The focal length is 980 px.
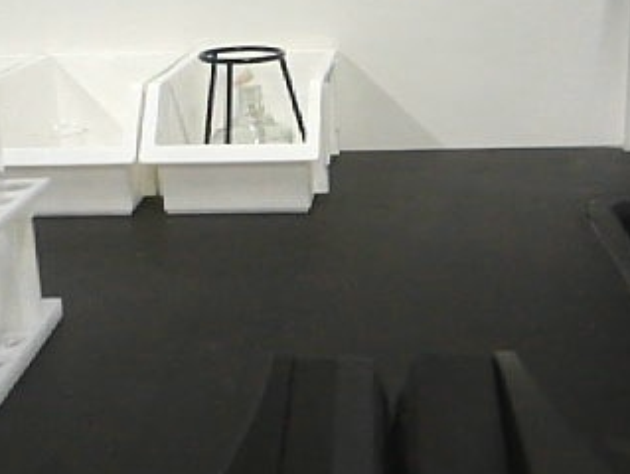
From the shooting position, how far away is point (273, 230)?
32.57 inches

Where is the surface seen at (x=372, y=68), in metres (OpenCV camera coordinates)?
(0.061, -0.181, 1.039)

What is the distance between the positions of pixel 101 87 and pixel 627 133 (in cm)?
56.4

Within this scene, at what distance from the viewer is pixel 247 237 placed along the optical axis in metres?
0.815

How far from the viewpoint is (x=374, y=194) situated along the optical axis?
2.980 feet

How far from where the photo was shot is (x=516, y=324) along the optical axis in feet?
2.072

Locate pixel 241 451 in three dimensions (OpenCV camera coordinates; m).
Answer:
(-0.007, 0.021, 0.101)

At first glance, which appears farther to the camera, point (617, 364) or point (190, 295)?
point (190, 295)

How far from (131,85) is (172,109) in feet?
0.529

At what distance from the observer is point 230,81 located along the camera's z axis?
887 mm

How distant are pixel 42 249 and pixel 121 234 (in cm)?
6.4

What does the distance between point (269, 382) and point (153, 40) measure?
0.976 m

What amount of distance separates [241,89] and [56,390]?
406 mm

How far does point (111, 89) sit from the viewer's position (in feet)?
3.469

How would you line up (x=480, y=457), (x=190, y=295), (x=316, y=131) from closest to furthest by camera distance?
(x=480, y=457)
(x=190, y=295)
(x=316, y=131)

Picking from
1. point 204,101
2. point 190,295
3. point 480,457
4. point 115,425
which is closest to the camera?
point 480,457

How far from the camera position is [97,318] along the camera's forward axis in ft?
2.223

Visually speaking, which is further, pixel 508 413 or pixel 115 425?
pixel 115 425

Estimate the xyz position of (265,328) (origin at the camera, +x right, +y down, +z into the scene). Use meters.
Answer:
(-0.032, 0.059, 0.647)

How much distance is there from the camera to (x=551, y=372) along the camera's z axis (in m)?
0.569

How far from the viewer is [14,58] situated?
1.063 m

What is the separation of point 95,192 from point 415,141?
359mm

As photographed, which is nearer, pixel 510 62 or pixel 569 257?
pixel 569 257
